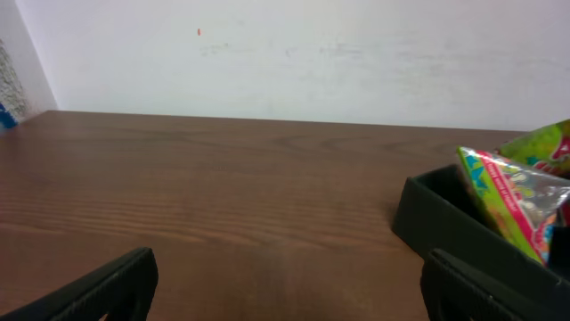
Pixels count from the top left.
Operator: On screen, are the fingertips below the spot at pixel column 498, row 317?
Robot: No.
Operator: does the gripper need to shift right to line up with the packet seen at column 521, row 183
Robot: yes
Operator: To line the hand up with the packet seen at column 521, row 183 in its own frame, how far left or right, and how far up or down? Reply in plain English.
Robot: The alignment correction needed for the packet seen at column 521, row 183 in the gripper frame is 19.7 centimeters to the right and 5.0 centimeters down.
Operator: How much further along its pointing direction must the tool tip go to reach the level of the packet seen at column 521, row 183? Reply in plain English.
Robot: Moving straight along its axis, the tool tip reaches the level of the packet seen at column 521, row 183 after 13.7 centimeters.
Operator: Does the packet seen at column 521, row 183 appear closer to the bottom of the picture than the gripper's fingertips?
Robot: No.
